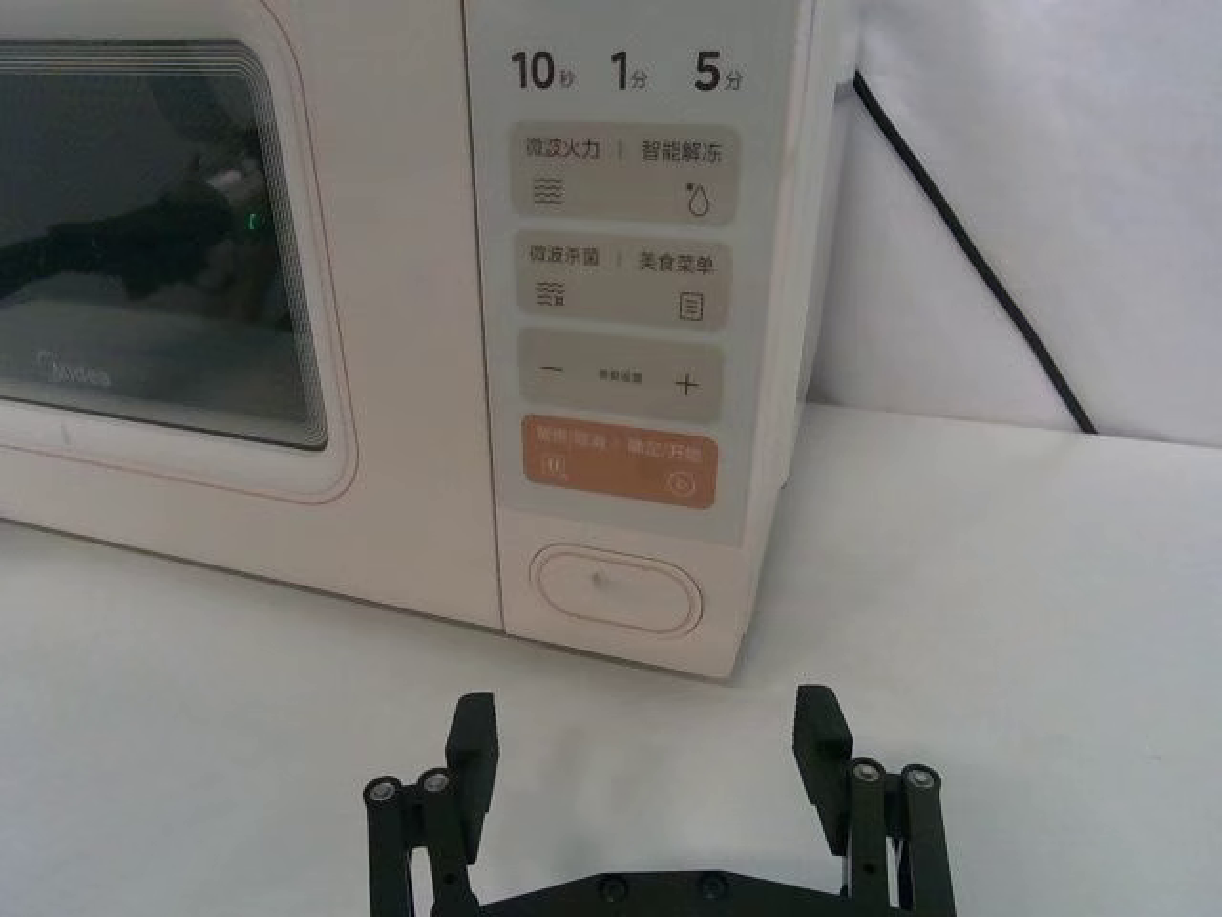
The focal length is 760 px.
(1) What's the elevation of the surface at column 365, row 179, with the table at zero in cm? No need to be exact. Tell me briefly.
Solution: Its height is 17cm.
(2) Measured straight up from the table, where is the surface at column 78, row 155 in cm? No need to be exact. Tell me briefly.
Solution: Its height is 17cm.
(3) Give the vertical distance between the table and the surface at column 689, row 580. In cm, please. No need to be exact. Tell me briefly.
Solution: Its height is 5cm.
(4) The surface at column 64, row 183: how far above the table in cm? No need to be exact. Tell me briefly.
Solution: It's 16cm up.
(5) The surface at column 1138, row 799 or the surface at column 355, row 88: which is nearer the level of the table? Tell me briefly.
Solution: It's the surface at column 1138, row 799.
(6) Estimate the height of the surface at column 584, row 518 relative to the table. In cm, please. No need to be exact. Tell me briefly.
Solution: Its height is 7cm.
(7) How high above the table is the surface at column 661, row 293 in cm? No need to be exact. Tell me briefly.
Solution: Its height is 14cm.
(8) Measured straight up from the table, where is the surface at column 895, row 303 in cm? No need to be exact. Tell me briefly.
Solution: Its height is 7cm.
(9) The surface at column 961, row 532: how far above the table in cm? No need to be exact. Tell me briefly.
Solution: Its height is 0cm.
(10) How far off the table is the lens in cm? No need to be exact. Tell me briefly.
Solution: It's 19cm up.
